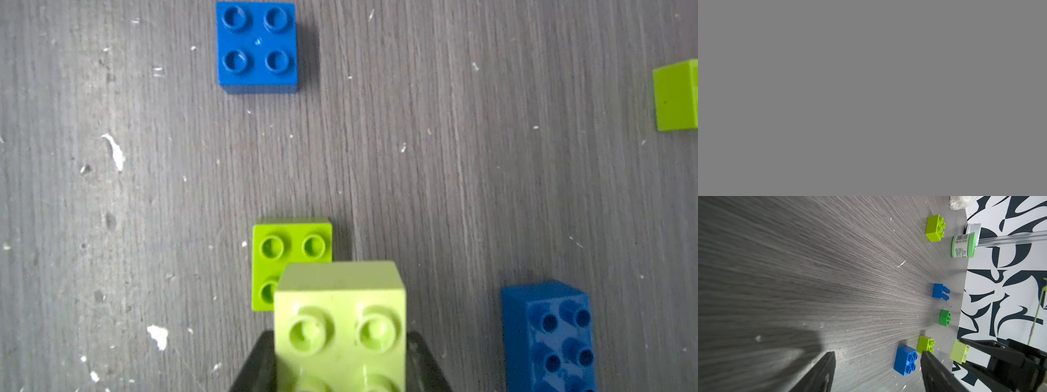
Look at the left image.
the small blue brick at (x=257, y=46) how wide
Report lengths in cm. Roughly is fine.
Approximately 3 cm.
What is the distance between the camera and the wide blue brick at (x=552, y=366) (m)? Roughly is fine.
Approximately 0.15 m.
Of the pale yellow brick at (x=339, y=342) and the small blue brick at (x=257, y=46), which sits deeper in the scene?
The small blue brick.
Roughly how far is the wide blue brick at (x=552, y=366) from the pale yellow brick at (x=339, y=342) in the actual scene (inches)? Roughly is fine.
Approximately 5 in.
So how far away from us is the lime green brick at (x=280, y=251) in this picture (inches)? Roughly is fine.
Approximately 5 in.
